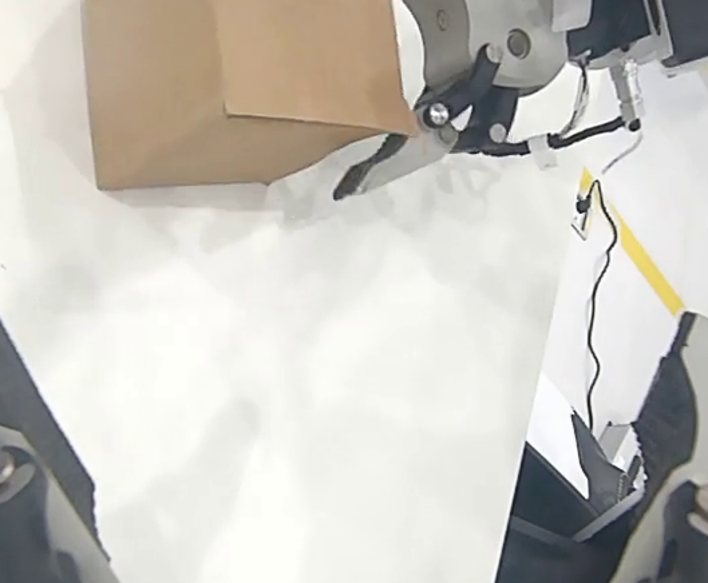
Seen from the camera, of the point at column 546, row 165 and the point at column 54, row 572 the further one is the point at column 546, row 165.
The camera sees the point at column 549, row 209 at a depth of 18.3 inches.
The vector from the point at column 54, row 572 to the point at column 205, row 24 has a length of 5.9 inches.
